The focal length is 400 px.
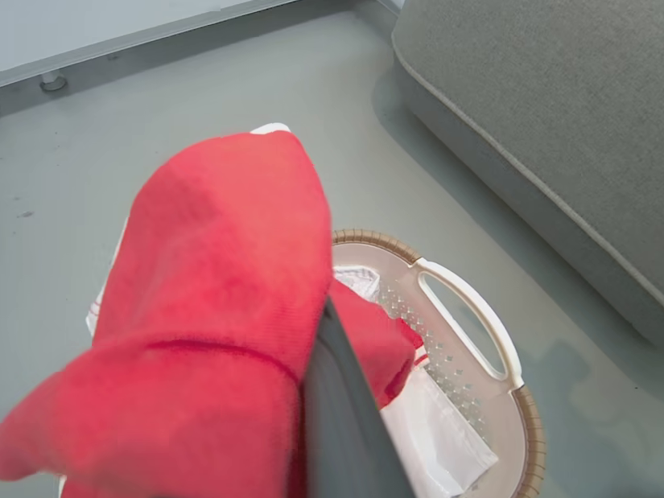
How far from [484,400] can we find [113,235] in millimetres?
420

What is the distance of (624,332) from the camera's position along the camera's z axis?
526 mm

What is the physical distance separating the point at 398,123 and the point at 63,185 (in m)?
0.491

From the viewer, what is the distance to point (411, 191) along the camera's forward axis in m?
0.566

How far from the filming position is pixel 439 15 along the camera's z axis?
441 mm

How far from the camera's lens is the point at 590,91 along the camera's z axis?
367mm

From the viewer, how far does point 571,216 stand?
439 mm

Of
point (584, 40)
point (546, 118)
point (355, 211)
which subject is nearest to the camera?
point (584, 40)

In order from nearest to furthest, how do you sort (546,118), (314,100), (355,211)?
(546,118) < (355,211) < (314,100)

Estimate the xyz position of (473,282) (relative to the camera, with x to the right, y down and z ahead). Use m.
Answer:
(0.174, 0.041, 0.515)

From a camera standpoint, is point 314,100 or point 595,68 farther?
point 314,100

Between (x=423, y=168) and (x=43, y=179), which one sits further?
(x=423, y=168)

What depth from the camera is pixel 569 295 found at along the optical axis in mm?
536

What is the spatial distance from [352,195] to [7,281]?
43.4 cm

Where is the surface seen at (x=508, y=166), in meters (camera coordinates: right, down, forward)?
(0.198, -0.095, 0.471)

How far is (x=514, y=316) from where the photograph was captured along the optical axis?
1.660 feet

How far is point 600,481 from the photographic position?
436 mm

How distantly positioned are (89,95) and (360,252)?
49.0 cm

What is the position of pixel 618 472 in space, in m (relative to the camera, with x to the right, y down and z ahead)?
(0.298, 0.234, 0.444)

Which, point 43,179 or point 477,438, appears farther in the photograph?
point 43,179

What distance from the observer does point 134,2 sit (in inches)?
18.46

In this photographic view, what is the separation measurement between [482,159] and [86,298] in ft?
1.616

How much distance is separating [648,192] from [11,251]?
650 mm
